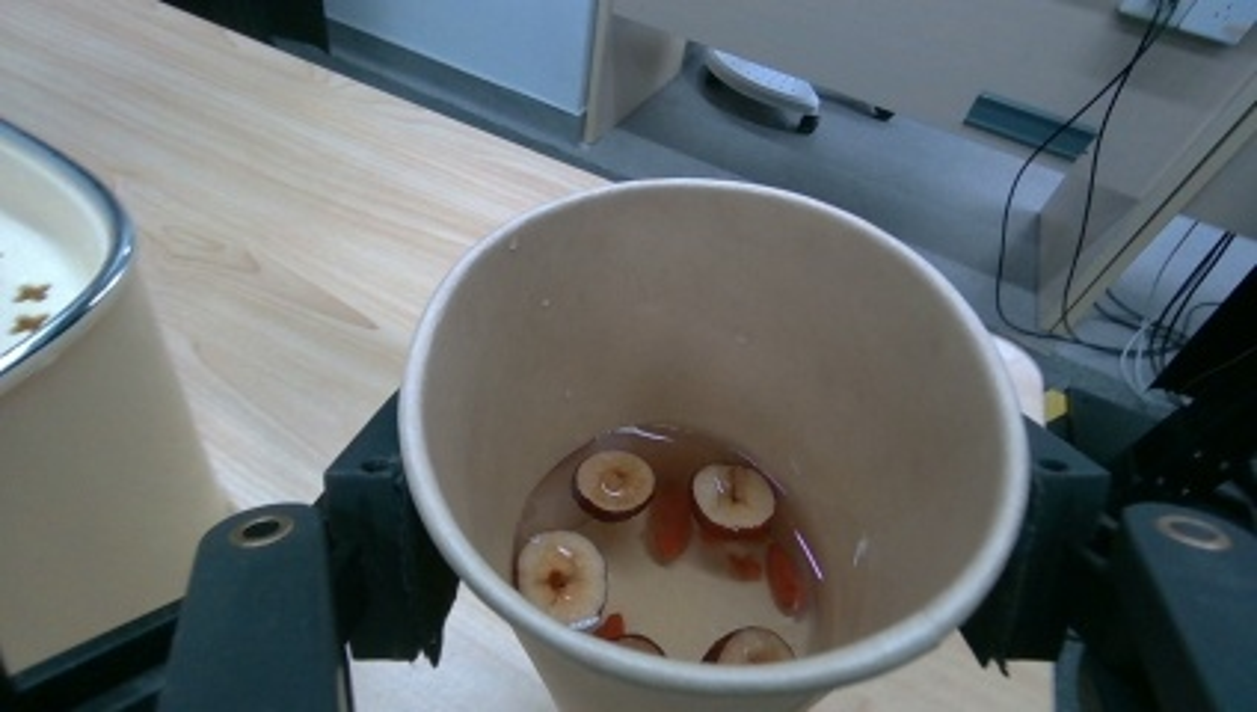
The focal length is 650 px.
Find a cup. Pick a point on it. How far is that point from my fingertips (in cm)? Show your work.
Where the fingertips would meet: at (678, 393), depth ≈ 11.2 cm
Cup: at (704, 304), depth ≈ 11.5 cm
Forward = object depth - fingertip depth = 11.5 - 11.2 = 0.3 cm
Right of the fingertips ≈ 0.5 cm
Down from the fingertips ≈ -1.6 cm
Distance = sqrt(forward^2 + right^2 + down^2) = sqrt(0.3^2 + 0.5^2 + (-1.6)^2) = 1.7 cm
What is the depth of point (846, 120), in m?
1.990
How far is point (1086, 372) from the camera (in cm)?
133.0
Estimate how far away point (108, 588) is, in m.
0.155
